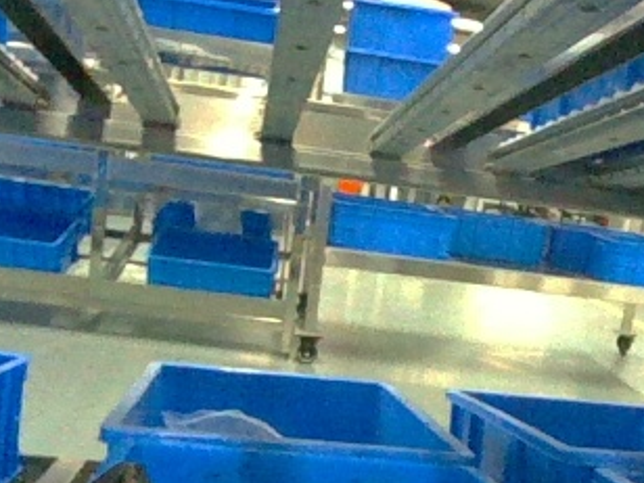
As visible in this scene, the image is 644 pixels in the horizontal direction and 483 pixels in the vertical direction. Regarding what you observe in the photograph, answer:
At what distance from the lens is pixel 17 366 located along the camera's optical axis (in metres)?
1.105

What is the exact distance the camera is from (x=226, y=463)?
73.9cm

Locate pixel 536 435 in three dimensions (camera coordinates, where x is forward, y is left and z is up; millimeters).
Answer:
(906, -241, -218)

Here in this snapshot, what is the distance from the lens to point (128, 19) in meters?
0.679

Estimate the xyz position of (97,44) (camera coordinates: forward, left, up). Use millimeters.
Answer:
(751, 189, 165)

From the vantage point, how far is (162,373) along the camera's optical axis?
1147 millimetres

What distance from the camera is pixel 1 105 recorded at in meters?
1.102

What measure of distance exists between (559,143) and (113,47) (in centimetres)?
46.5

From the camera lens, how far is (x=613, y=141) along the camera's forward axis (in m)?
0.829

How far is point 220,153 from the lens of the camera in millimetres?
1130

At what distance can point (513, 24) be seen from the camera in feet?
1.770

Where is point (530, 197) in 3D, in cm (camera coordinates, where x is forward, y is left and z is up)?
(116.9, -29.3, 6.1)

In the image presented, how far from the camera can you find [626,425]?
1.200 meters
